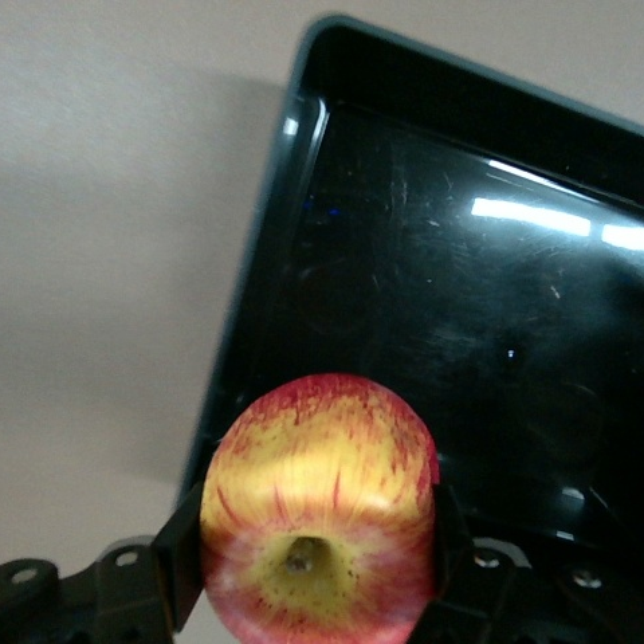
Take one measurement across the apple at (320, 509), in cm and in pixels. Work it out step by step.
Real size ≈ 6.0 cm
Endpoints: (200, 509), (436, 509)
Apparent size = 436 - 200 = 236 px
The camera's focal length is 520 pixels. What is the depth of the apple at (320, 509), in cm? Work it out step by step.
Depth = focal length · real size / apparent size = 520 · 6.0 / 236 = 13.2 cm
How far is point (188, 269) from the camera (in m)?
0.30
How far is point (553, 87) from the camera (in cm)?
28.8
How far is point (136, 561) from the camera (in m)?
0.11
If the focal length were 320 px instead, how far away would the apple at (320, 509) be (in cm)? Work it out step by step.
Depth = focal length · real size / apparent size = 320 · 6.0 / 236 = 8.1 cm
